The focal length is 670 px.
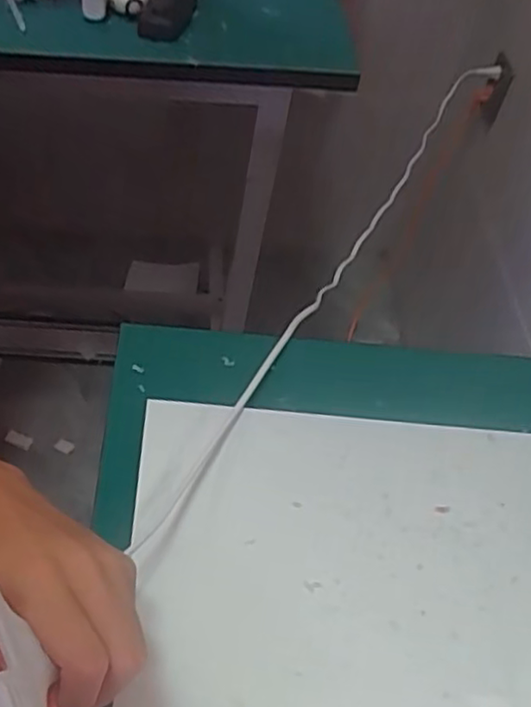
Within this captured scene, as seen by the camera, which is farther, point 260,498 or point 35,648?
point 260,498

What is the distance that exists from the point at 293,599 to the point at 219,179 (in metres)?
1.20

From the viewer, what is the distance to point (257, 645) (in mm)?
363

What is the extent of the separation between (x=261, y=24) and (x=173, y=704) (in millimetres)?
891

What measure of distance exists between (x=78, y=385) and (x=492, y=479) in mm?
1168

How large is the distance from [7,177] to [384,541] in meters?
1.46

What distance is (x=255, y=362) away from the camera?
20.85 inches

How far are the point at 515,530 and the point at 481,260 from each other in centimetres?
133.9

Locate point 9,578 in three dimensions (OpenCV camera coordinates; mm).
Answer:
(-105, 92, 252)

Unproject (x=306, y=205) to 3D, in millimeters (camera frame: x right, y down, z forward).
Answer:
(85, -333, 1796)

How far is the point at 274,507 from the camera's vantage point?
0.43 meters

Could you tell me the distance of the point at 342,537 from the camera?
0.43 metres

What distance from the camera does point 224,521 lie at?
422 mm

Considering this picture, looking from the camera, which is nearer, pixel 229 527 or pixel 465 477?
pixel 229 527

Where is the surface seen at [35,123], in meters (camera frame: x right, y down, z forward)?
(-0.479, -0.452, 1.464)

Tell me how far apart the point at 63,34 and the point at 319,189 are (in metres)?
0.91

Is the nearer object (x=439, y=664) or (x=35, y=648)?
(x=35, y=648)

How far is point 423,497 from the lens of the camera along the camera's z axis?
18.15 inches

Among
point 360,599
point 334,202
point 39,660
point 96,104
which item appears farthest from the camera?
point 334,202

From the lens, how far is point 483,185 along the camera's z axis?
64.05 inches

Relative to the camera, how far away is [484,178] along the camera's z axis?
5.294 ft

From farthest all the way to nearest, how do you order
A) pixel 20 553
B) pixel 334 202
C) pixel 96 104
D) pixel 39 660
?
pixel 334 202, pixel 96 104, pixel 20 553, pixel 39 660

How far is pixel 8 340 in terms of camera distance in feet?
5.24
